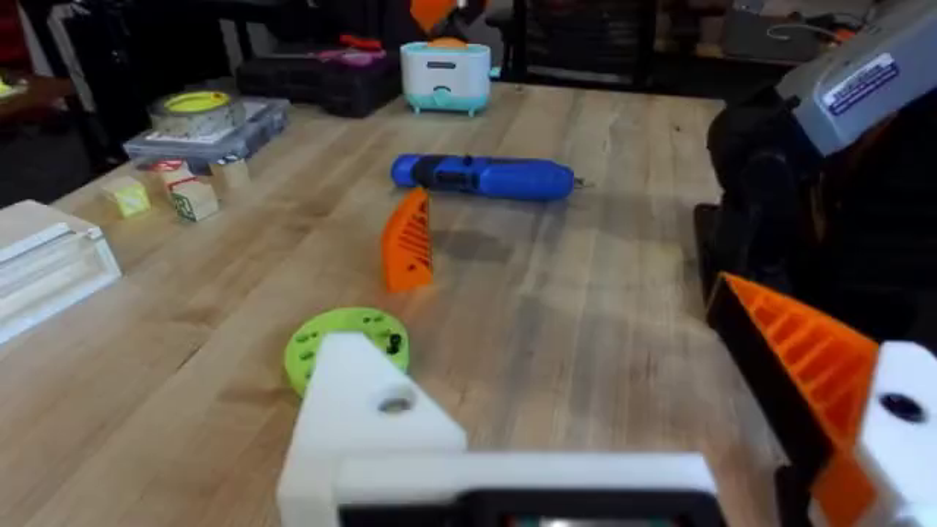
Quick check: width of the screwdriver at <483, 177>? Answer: 4.2 centimeters
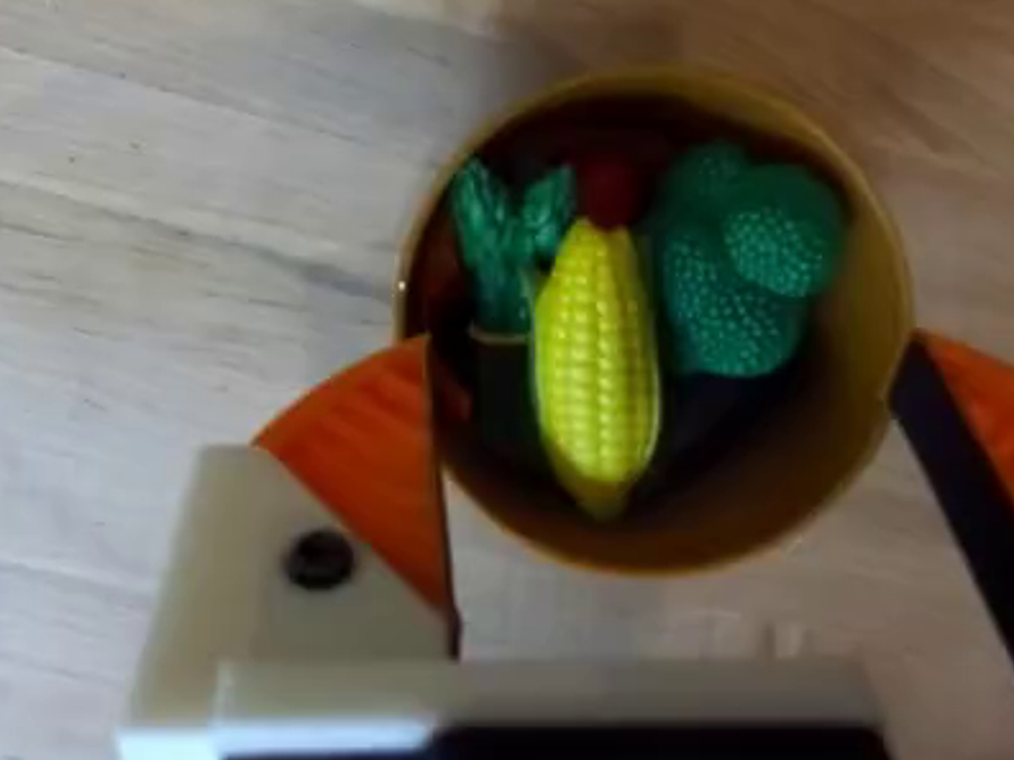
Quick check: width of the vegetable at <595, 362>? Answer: 3.2 centimeters
